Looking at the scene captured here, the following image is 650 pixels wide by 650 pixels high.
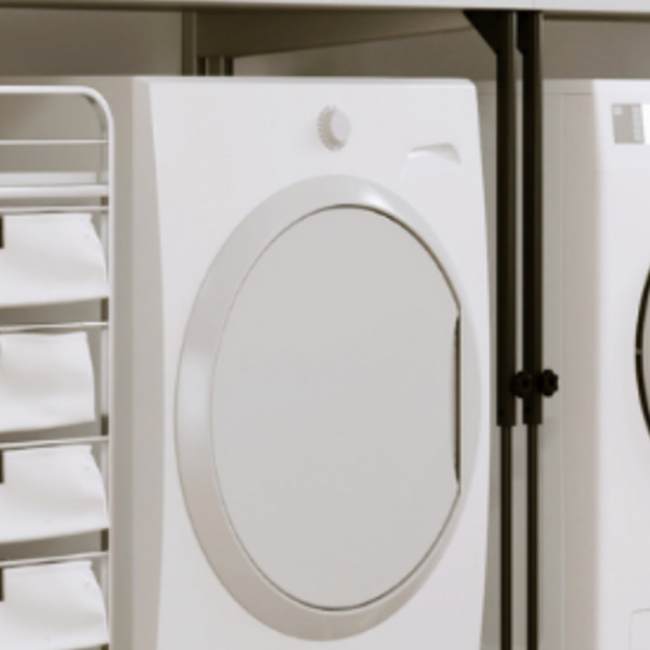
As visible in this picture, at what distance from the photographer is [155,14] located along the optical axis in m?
8.03

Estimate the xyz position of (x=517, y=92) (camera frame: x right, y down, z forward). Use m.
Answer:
(0.29, -0.35, 7.73)

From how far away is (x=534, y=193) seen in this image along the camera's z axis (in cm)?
740

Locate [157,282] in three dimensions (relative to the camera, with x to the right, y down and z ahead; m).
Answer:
(-0.22, -0.06, 6.60)

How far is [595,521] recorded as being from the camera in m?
7.55

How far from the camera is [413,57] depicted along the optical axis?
29.0 ft

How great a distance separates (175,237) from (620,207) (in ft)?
3.64

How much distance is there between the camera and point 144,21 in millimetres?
7998

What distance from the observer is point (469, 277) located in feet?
24.0

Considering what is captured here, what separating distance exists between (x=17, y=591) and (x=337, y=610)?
78cm

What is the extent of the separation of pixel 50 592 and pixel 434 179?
1.10 meters

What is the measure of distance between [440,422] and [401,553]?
0.20 m

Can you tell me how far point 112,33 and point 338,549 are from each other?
4.13 ft

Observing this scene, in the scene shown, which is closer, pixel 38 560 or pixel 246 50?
pixel 38 560

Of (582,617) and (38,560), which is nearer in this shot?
(38,560)

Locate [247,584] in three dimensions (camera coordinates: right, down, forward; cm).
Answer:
(-10, 34, 678)

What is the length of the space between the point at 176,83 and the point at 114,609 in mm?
688

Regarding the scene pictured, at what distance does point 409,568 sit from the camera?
717 cm

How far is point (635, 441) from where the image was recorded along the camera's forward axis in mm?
7623

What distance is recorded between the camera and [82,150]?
6997 millimetres
